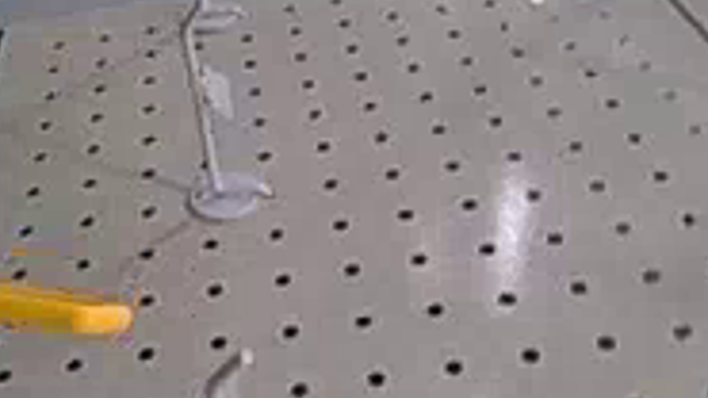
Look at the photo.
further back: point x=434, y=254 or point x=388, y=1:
Point x=388, y=1.
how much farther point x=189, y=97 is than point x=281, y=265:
10 cm.
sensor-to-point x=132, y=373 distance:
31 cm.
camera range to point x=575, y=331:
32 cm.
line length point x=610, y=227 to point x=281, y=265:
14 cm.
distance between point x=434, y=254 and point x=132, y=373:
13 cm.
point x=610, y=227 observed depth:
36 cm.
